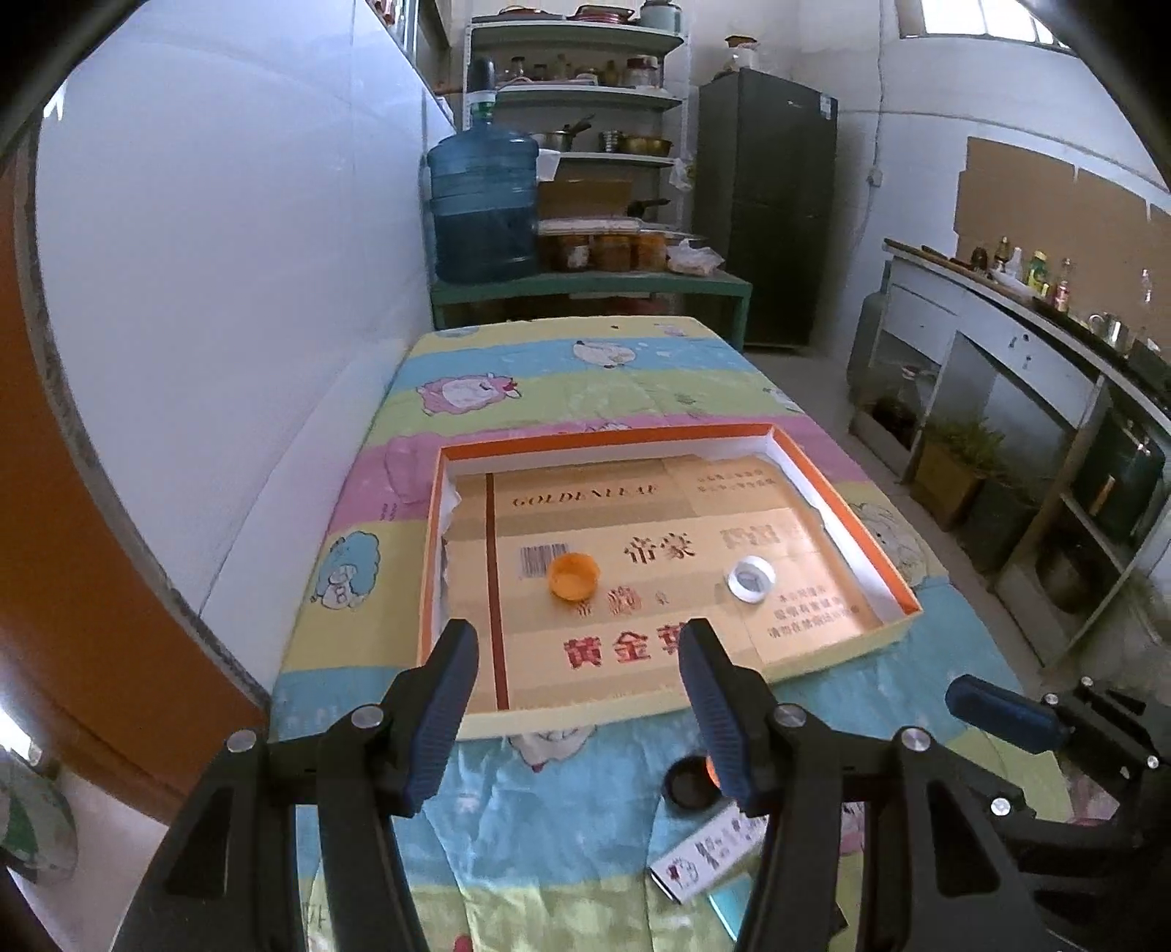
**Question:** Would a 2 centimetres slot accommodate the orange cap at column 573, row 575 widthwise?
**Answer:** Nope.

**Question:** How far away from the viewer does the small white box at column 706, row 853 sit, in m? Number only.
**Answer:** 0.152

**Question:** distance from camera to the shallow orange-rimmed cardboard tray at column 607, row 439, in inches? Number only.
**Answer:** 14.6

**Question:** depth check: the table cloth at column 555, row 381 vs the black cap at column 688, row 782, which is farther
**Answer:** table cloth

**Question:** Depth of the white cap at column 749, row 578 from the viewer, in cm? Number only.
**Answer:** 28.1

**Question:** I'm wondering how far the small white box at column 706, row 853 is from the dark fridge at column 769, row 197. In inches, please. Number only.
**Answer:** 91.7

